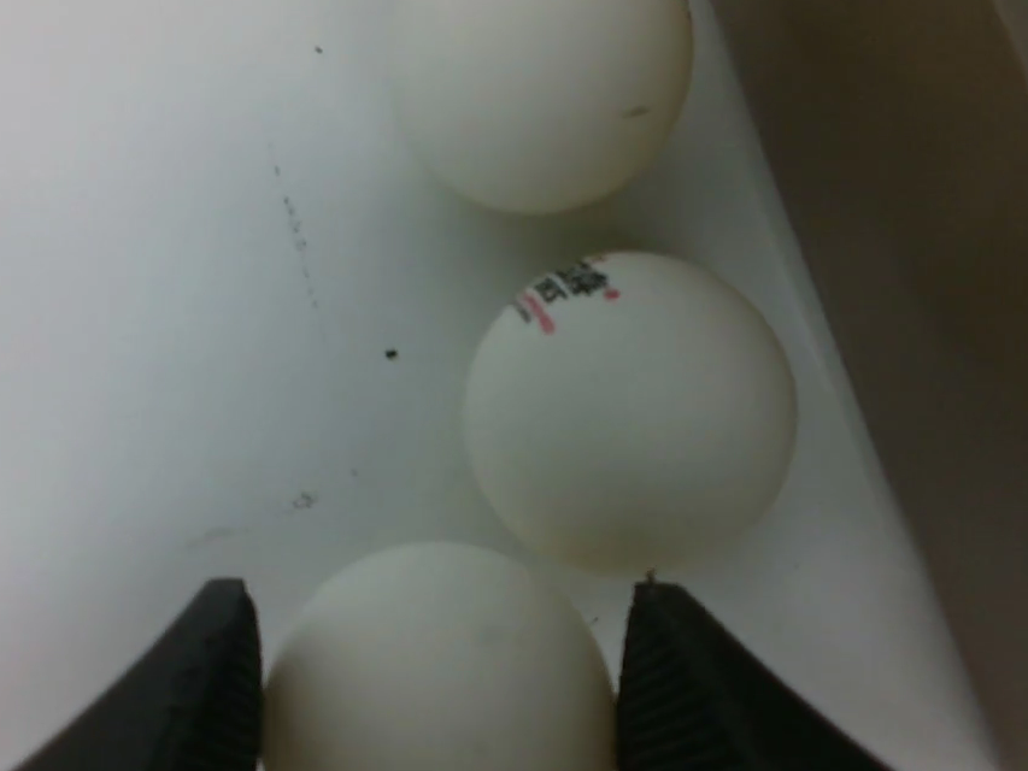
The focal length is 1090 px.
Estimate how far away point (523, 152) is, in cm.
12.7
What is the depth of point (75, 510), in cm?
13.9
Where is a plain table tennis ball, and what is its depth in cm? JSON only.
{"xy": [440, 693], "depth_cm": 10.5}
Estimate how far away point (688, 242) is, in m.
0.164
